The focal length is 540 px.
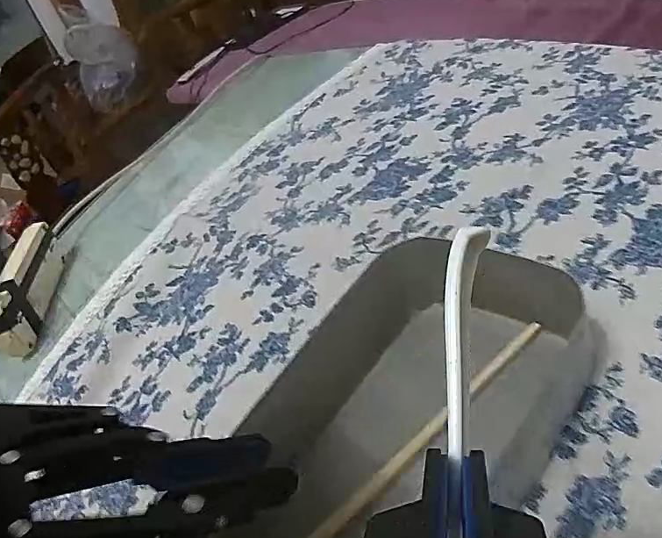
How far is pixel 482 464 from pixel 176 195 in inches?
23.59

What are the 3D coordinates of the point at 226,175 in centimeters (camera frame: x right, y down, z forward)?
(-12.2, -10.8, 60.9)

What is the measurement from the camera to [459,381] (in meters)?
0.122

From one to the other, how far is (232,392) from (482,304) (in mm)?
174

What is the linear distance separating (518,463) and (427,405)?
0.245 ft

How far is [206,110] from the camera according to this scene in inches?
33.26

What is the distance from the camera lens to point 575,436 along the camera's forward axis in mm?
228

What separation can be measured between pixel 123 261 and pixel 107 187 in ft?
0.962

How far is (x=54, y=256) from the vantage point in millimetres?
652

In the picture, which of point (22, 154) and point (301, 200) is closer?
point (301, 200)

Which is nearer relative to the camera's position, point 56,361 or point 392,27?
point 56,361

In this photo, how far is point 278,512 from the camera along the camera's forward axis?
10.62 inches

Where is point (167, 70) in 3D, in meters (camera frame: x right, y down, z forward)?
(-0.573, -0.666, 1.688)

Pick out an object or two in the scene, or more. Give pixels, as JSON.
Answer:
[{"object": "white plastic spoon", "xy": [458, 349]}]

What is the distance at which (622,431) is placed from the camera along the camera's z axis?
218 millimetres

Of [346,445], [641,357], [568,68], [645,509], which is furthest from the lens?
[568,68]

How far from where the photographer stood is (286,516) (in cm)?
26.6

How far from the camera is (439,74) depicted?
579mm
